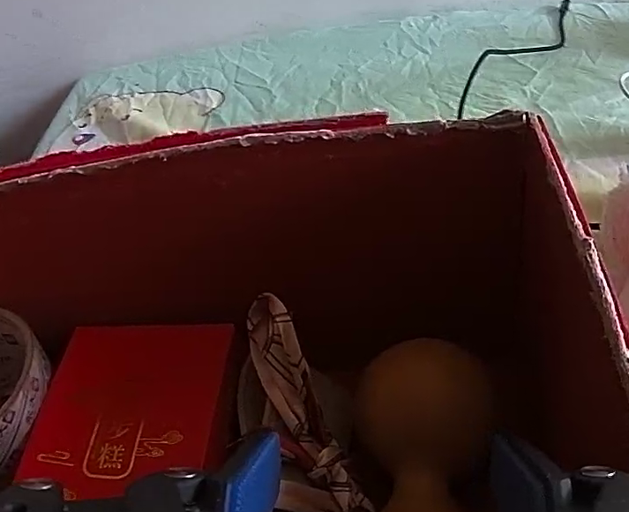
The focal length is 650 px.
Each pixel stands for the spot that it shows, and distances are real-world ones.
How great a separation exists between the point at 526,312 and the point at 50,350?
21.9 centimetres

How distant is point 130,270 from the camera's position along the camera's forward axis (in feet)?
0.868

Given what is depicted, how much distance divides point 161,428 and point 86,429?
0.034 m

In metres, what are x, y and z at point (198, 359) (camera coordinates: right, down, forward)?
(-0.048, 0.041, 0.262)

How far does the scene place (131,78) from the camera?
23.26 inches

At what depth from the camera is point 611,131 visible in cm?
42.1

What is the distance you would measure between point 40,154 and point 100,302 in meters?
0.295

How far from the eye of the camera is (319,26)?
2.008 feet

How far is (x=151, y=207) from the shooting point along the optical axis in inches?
9.54

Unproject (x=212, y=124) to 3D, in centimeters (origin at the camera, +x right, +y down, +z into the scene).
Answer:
(-7.9, -10.0, 49.7)

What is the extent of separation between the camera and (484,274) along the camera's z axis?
0.258 m

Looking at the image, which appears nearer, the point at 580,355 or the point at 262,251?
the point at 580,355

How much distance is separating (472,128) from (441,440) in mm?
108

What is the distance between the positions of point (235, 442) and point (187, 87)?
1.274ft

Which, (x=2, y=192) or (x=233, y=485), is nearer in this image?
(x=233, y=485)

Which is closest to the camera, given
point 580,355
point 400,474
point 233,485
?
point 233,485

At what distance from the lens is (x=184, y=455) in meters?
0.230

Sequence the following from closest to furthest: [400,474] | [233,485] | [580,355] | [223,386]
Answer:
1. [233,485]
2. [580,355]
3. [400,474]
4. [223,386]

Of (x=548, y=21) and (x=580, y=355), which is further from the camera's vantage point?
(x=548, y=21)

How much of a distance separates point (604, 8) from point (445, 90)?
235 mm

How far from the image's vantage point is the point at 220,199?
0.240m

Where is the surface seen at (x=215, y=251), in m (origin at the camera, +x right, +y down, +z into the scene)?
(-0.039, -0.002, 0.256)

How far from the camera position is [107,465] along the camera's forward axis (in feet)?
0.758
